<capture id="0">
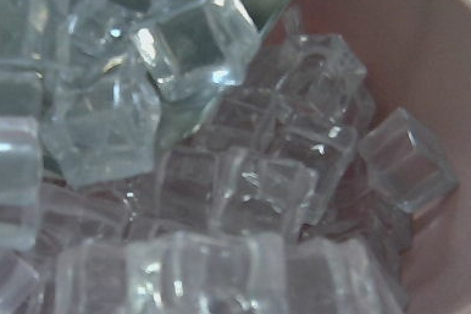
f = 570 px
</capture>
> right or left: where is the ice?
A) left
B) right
B)
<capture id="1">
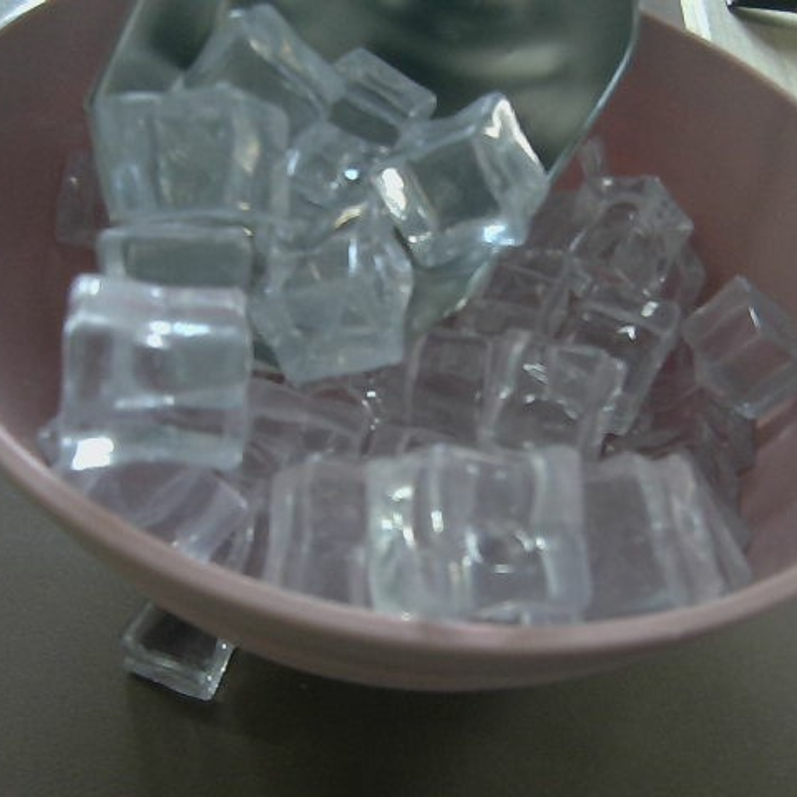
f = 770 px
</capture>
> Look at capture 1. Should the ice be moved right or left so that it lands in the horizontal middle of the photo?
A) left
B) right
A)
